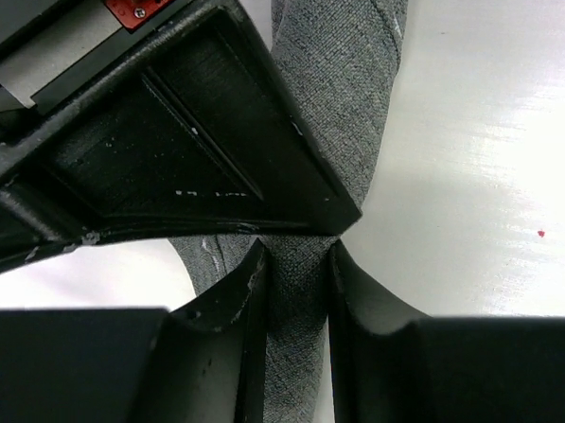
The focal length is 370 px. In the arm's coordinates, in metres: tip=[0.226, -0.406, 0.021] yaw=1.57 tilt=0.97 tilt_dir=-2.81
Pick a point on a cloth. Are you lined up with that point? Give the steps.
Cloth: pixel (338, 18)
Going straight down, the gripper lands at: (310, 241)
Gap right in the picture ~ 0.027 m
Gap up in the picture ~ 0.074 m
Picture right, in the arm's axes = (cos(yaw), sin(yaw)) = (cos(1.57), sin(1.57)) = (0.001, 1.000)
Picture up, in the arm's axes = (-sin(yaw), cos(yaw)) = (-1.000, 0.001)
Move = gap right * picture right + gap up * picture up = 0.027 * (0.001, 1.000) + 0.074 * (-1.000, 0.001) = (-0.074, 0.027) m
Target = tip + move = (0.226, -0.406) + (-0.074, 0.027) = (0.152, -0.379) m
Distance to move = sqrt((-0.074)**2 + 0.027**2) = 0.079 m
Lined up (within 0.02 m)? 0.079 >= 0.02, so no
